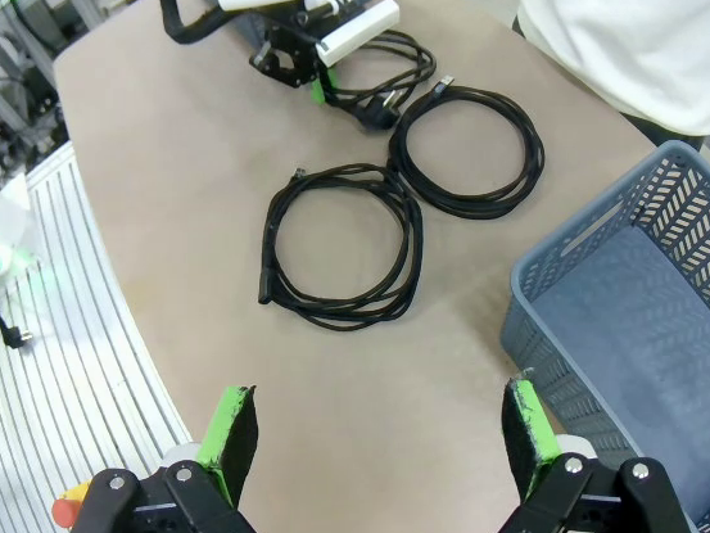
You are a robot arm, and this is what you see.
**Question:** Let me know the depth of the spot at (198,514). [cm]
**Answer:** Approximately 7.8 cm.

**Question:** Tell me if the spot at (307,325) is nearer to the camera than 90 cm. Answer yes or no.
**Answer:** Yes.

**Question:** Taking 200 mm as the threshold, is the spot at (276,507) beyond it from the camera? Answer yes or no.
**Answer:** Yes.

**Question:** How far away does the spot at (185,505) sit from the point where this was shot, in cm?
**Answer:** Approximately 8.0 cm.

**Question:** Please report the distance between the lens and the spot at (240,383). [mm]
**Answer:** Approximately 415 mm.

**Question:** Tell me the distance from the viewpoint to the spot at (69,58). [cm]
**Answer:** Approximately 69.1 cm.

